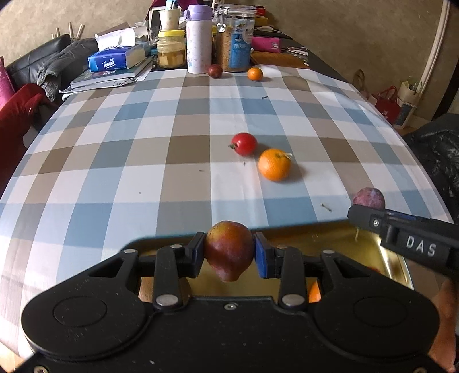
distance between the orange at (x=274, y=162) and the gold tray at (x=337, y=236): 12 centimeters
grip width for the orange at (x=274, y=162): 4 centimeters
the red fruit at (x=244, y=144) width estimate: 3 centimeters
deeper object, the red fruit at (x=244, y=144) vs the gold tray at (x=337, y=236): the red fruit
